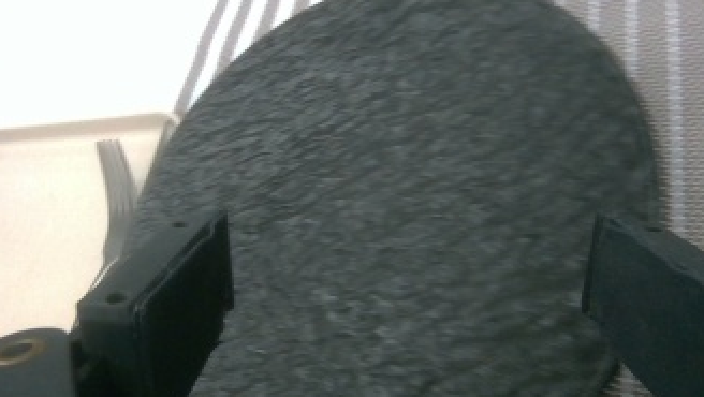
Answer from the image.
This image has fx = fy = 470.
Question: the camera and the spot at pixel (256,155) more than 40 cm apart?
Options: Yes | No
Answer: No

Question: Checking: how far is the spot at pixel (194,247) from my camera right now?
Options: 15.3 cm | 8.2 cm
Answer: 8.2 cm

Question: Camera distance of the spot at pixel (632,350)?
Options: 4.7 cm | 12.8 cm | 7.8 cm
Answer: 7.8 cm

Question: depth from camera for the spot at pixel (198,226)
Options: 5.5 cm | 14.2 cm | 8.9 cm | 3.4 cm
Answer: 8.9 cm

Question: Give me the range from the camera to the spot at pixel (685,265).
Options: 6.8 cm | 13.7 cm | 3.4 cm
Answer: 6.8 cm

Question: How far apart, point to point, are the spot at pixel (256,155) and the spot at pixel (632,350)?
Options: 17.1 cm | 34.5 cm
Answer: 17.1 cm

